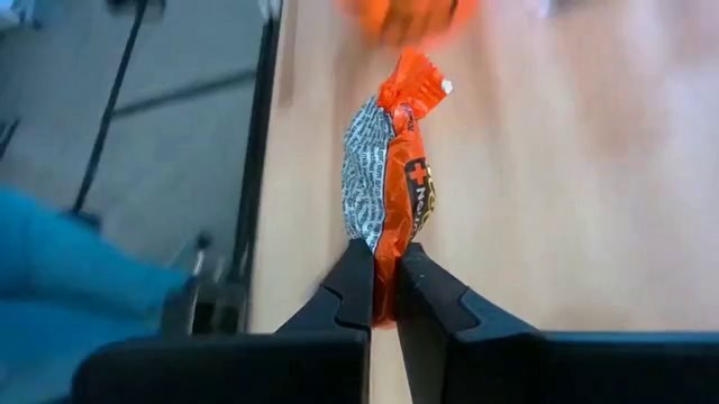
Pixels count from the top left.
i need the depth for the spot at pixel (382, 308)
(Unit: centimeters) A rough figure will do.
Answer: 9
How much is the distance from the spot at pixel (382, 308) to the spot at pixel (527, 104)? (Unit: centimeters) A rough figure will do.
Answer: 20
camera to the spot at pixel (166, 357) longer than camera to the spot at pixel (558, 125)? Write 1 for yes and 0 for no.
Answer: 0
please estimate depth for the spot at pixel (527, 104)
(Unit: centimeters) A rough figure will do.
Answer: 24
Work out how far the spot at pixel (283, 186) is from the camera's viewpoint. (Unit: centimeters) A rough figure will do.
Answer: 29
